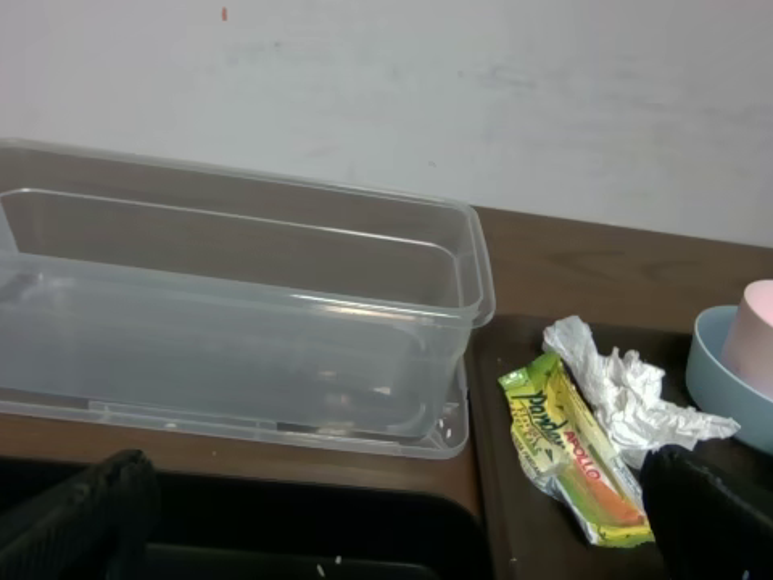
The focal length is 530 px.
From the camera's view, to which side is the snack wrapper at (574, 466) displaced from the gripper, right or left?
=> right
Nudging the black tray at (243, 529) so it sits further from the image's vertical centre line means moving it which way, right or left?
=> left
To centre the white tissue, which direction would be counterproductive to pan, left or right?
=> left
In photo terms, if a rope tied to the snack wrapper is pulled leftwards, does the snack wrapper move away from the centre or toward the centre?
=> toward the centre
